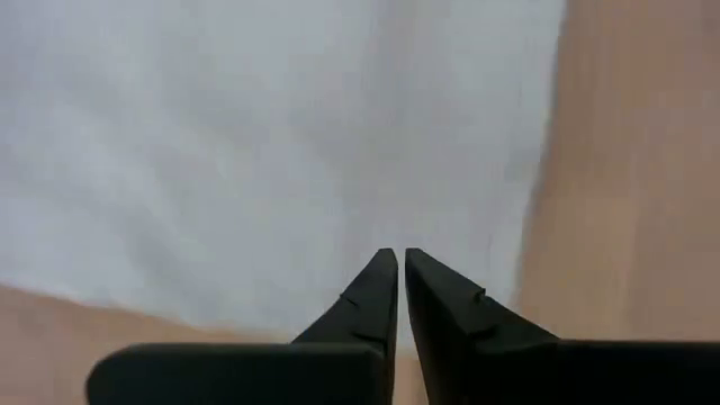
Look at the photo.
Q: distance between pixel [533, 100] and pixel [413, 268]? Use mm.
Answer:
95
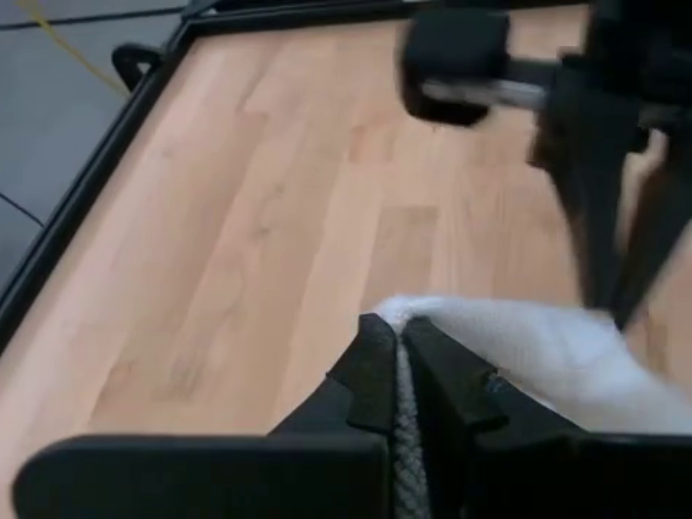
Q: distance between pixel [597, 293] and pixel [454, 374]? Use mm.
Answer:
111
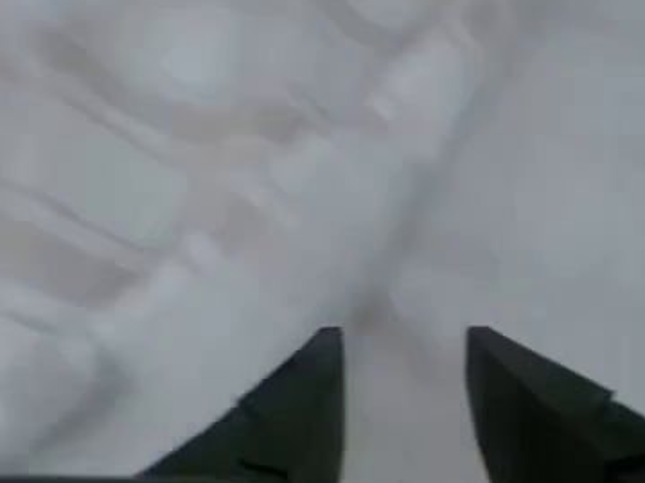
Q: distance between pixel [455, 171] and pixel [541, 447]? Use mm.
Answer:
190
